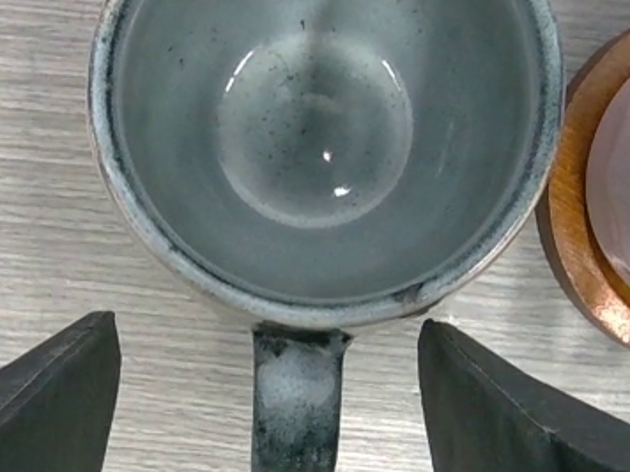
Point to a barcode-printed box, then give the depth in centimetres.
I can't tell, because I don't see any barcode-printed box.
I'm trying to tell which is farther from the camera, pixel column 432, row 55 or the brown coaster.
The brown coaster lies farther out.
